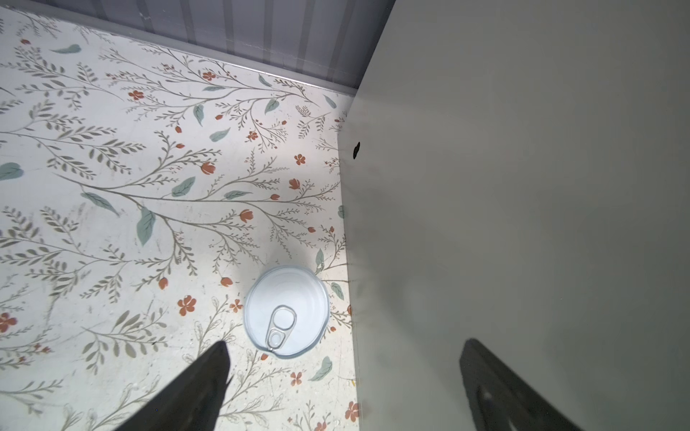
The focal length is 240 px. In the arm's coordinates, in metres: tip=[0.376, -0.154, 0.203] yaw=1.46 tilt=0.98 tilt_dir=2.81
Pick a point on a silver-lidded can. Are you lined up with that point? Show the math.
Silver-lidded can: pixel (286, 311)
Spot straight below the gripper: (295, 352)
Offset right in the image ≈ -0.010 m
Offset up in the image ≈ 0.031 m
Image right, in the arm's axes = (cos(yaw), sin(yaw)) = (cos(1.46), sin(1.46)) = (0.111, 0.994)
Image up, in the arm's axes = (-sin(yaw), cos(yaw)) = (-0.994, 0.111)
Move = offset right · image right + offset up · image up = -0.010 · (0.111, 0.994) + 0.031 · (-0.994, 0.111) = (-0.032, -0.006) m
Goal = tip + move = (0.376, -0.154) + (-0.032, -0.006) = (0.344, -0.160) m
Length of the move = √((-0.032)² + (-0.006)²) = 0.033 m
Lined up (within 0.02 m)? 0.033 ≥ 0.02, so no
